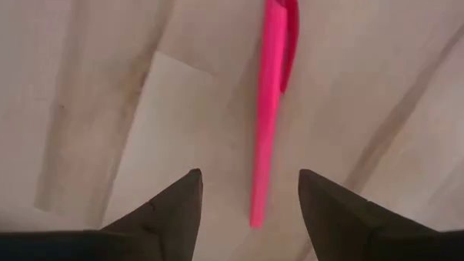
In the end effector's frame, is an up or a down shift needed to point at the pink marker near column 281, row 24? Up.
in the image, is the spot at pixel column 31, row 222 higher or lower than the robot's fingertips Lower.
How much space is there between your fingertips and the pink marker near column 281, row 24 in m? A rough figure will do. About 0.08 m.
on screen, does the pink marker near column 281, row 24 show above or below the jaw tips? Above.
